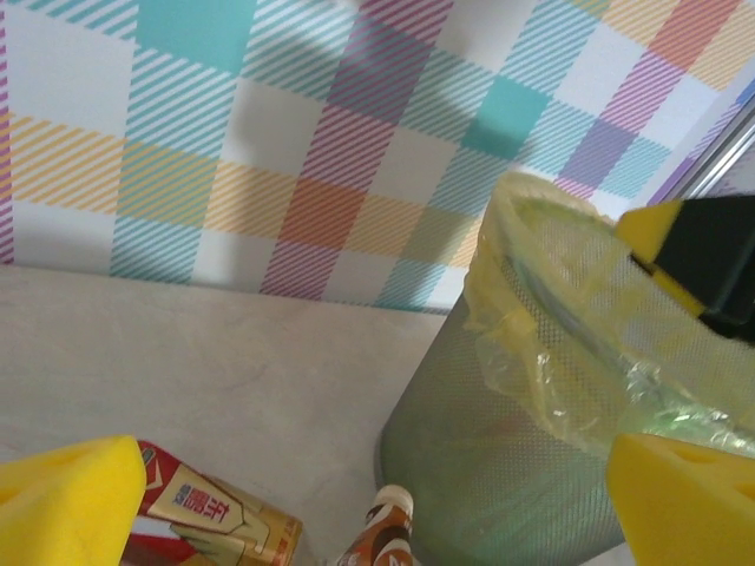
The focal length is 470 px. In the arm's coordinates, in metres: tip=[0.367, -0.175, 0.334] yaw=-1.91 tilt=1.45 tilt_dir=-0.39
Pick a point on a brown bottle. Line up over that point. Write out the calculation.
Brown bottle: pixel (383, 537)
Where the gripper would land: below the picture
Error right in the picture: about 0.107 m
Error up in the picture: about 0.115 m
Picture right, in the arm's axes = (cos(yaw), sin(yaw)) = (cos(-1.91), sin(-1.91)) = (-0.333, -0.943)
Picture up, in the arm's axes = (-sin(yaw), cos(yaw)) = (0.943, -0.333)
Move = error right * picture right + error up * picture up = 0.107 * (-0.333, -0.943) + 0.115 * (0.943, -0.333) = (0.073, -0.139) m
Goal = tip + move = (0.367, -0.175) + (0.073, -0.139) = (0.440, -0.314) m
Length of the move = sqrt(0.073^2 + (-0.139)^2) = 0.157 m
Lined up already (within 0.02 m)? 0.157 >= 0.02, so no
